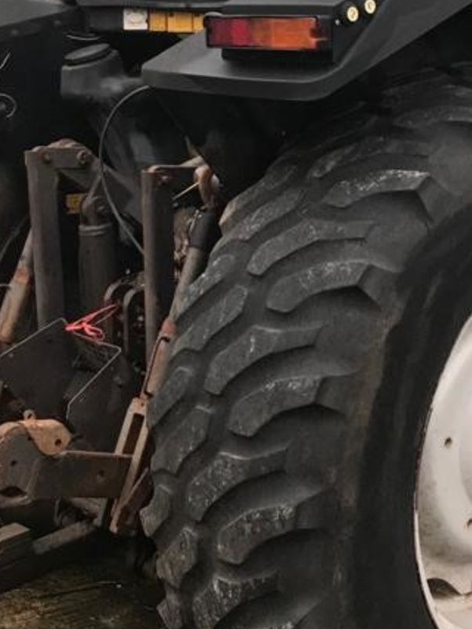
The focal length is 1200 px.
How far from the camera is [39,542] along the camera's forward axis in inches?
120

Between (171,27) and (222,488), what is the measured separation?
4.22 feet

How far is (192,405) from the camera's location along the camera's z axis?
202cm

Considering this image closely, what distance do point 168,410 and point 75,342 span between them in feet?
2.16

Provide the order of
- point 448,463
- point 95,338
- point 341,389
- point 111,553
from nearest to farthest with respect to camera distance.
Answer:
point 341,389 < point 448,463 < point 95,338 < point 111,553

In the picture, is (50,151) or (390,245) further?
(50,151)

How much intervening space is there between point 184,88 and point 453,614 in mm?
1196

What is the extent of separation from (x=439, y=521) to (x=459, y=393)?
247 mm

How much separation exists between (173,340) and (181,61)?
50 cm

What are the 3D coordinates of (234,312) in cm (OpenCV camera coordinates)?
(0, 0, 199)

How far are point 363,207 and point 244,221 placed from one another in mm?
222

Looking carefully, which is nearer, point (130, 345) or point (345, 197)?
point (345, 197)

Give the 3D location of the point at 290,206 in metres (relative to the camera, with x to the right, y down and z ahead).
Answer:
(0.09, -0.18, 2.04)

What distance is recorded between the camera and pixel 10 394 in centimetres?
286

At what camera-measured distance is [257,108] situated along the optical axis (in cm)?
229

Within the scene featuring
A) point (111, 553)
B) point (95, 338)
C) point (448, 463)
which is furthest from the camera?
point (111, 553)

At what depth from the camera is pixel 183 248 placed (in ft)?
8.64

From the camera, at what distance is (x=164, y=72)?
2118 mm

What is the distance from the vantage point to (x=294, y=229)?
2001mm

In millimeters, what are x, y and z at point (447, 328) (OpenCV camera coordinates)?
(362, 25, 2061)

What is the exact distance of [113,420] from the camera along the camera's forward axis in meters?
2.55

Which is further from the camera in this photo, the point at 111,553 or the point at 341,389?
the point at 111,553

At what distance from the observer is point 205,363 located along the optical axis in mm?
2013
